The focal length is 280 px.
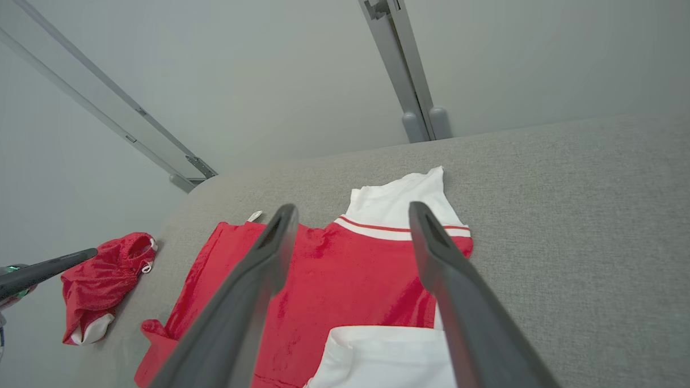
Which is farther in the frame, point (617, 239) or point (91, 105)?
point (91, 105)

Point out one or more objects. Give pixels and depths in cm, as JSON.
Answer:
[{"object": "crumpled red garment", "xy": [102, 281], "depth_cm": 50.1}]

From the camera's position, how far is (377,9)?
53.5cm

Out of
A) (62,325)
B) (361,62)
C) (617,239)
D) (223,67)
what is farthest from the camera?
(62,325)

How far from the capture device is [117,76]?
966 millimetres

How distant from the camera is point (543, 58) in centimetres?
50.3

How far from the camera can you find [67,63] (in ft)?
2.995

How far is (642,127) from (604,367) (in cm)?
25.9

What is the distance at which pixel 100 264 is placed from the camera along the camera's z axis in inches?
20.21

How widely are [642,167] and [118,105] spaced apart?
142.7 cm

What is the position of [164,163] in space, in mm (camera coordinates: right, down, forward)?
(-764, -129, 1169)

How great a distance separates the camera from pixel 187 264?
49.0cm

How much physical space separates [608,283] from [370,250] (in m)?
0.205

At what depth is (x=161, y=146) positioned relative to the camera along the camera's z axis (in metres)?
1.170

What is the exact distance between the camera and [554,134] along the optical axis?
33.5 cm

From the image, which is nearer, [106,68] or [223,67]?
[223,67]

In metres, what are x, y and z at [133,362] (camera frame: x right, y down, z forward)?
(-0.322, 0.258, 0.416)

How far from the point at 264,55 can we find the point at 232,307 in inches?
29.93
